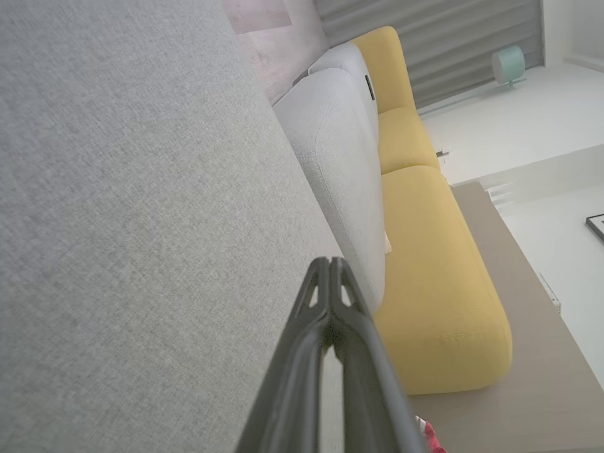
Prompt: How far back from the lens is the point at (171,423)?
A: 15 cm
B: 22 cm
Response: A

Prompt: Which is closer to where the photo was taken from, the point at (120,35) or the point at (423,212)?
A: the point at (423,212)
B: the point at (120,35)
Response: B

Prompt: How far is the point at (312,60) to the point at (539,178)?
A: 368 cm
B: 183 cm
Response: B

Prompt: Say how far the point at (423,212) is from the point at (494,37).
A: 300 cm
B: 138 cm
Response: A

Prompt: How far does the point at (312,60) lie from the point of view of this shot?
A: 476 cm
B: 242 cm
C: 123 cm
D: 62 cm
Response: B

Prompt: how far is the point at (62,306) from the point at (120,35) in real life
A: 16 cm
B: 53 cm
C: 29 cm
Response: A

